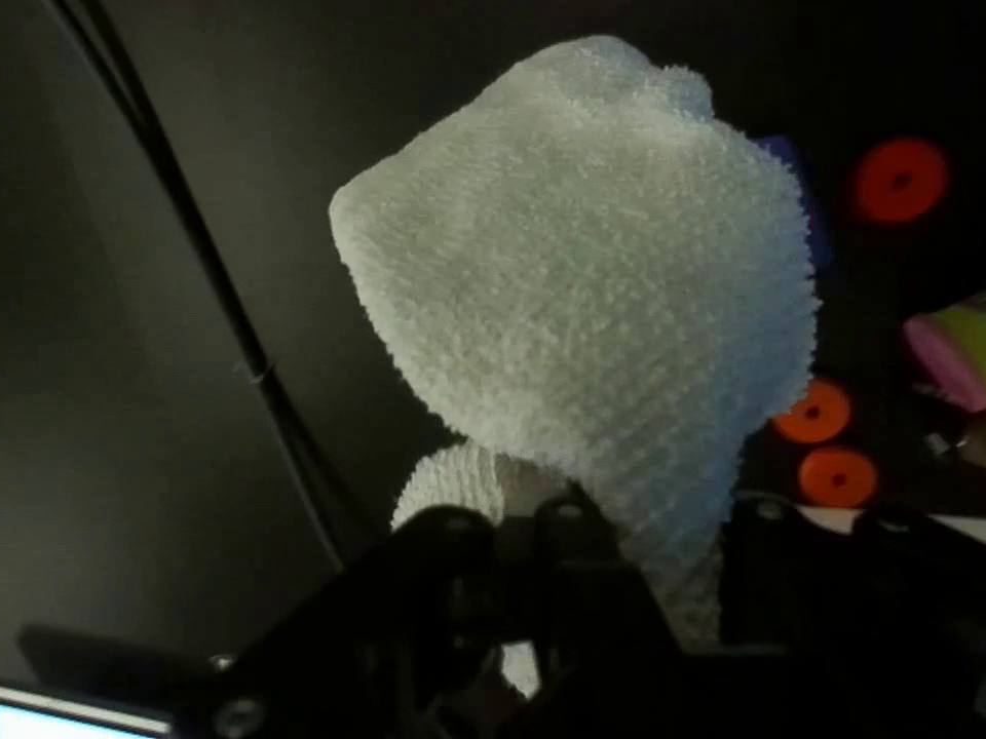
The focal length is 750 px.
The breadth of the orange-red disc @ <838, 473> is about 39 mm.
The orange-red disc @ <838, 473> sits 399 mm from the camera.
